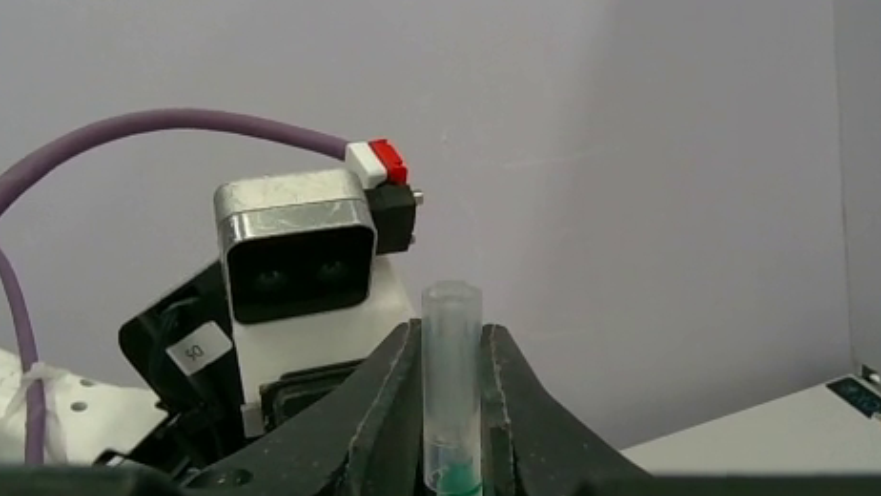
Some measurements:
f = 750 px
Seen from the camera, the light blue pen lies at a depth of 6 inches.
